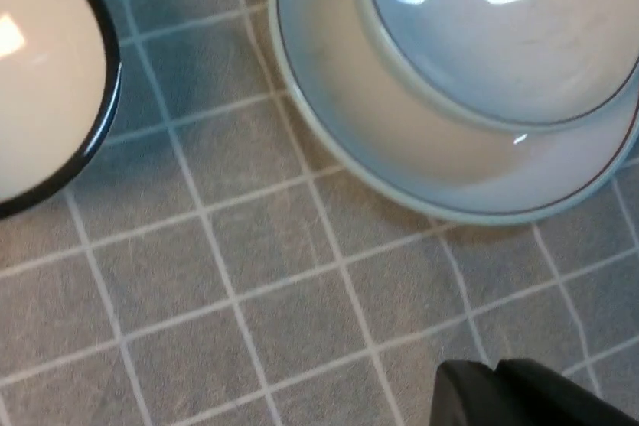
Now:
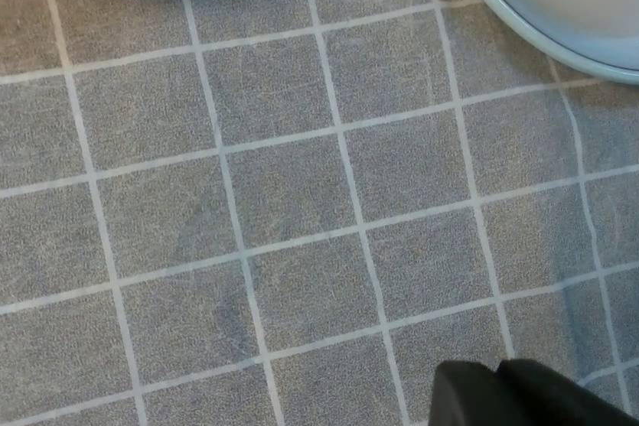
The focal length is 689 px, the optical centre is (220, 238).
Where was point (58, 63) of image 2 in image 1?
out of view
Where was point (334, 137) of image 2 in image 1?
[229, 309]
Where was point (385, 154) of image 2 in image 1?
[280, 318]
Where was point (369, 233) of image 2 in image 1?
[274, 395]
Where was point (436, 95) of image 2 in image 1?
[320, 256]
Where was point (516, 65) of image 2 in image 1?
[391, 219]
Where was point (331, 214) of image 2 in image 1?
[236, 382]
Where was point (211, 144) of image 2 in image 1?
[110, 335]
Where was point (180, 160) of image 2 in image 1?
[80, 356]
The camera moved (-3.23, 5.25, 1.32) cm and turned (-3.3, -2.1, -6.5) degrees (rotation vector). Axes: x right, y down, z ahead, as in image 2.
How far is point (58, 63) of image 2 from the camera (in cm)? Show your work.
Same point in image 1: out of view, so can't triangulate
Estimated depth ≈ 24.7 cm
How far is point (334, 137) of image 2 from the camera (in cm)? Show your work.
Same point in image 1: (229, 309)
Lens distortion: small
Without the rotation = (229, 309) rotated by (3.3, 2.1, 6.5) degrees = (248, 271)
Disparity in y = 271 − 137 = 134 px
Pixels from centre = 271 − 238 = 33 px
Depth = (focal length × move down − pixels from centre × move ahead) / disparity = (689 × 5.25 − 33 × 1.32) / 134 = (3617.25 − 43.56) / 134 = 3573.69 / 134 = 26.7 cm
